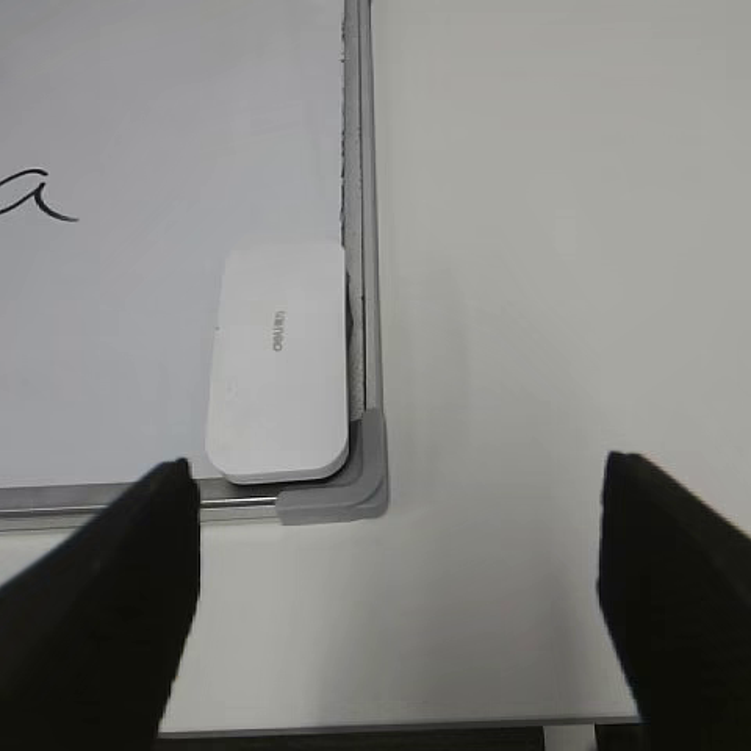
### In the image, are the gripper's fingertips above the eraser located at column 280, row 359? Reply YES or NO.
NO.

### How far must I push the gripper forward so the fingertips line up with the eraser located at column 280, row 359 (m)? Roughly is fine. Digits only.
0.22

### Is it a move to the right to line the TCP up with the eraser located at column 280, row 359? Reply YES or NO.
NO.

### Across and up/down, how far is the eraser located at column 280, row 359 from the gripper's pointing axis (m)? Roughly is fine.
left by 0.05 / down by 0.08

